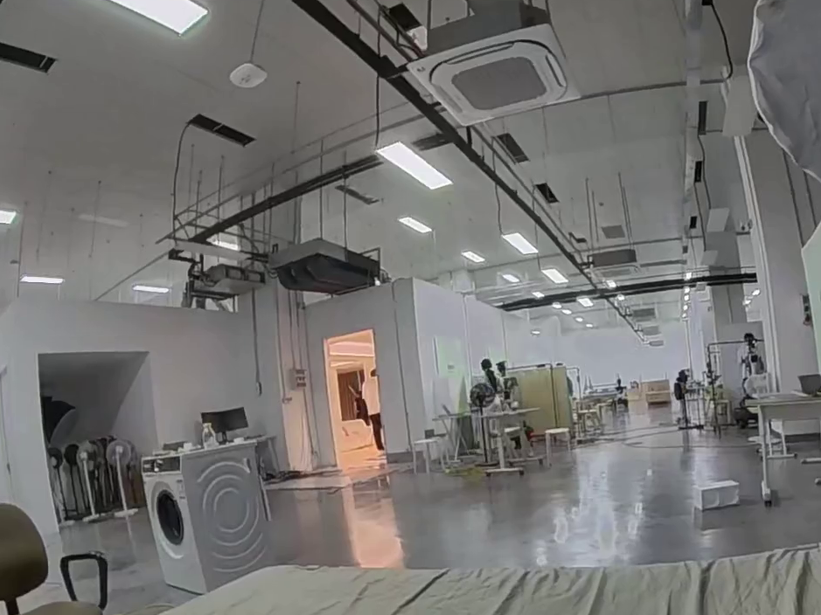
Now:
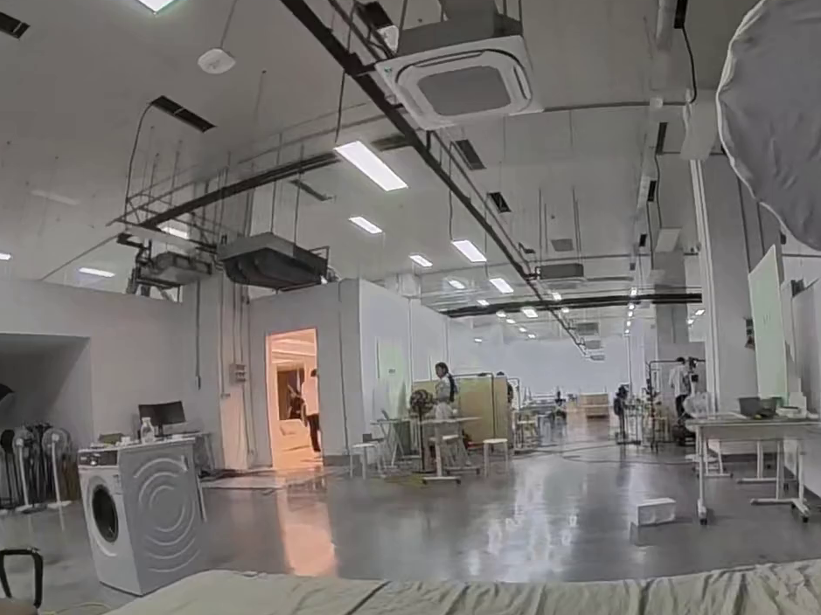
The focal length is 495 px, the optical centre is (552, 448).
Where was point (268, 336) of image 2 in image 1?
[326, 340]
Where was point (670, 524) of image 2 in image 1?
[734, 507]
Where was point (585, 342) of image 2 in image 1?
[643, 328]
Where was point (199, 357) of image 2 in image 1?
[258, 364]
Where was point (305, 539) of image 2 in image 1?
[371, 534]
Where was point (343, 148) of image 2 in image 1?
[384, 150]
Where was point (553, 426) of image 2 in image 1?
[615, 414]
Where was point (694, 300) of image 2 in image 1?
[749, 279]
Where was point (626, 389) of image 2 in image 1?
[686, 373]
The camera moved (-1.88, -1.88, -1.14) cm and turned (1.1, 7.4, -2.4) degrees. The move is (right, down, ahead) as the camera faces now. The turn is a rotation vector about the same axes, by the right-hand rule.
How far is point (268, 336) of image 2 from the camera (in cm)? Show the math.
In image 1: (326, 340)
Lens distortion: too large to triangulate
Estimated depth ≈ 709.0 cm
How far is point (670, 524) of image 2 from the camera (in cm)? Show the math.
In image 1: (734, 507)
Lens distortion: too large to triangulate
Estimated depth ≈ 346.2 cm
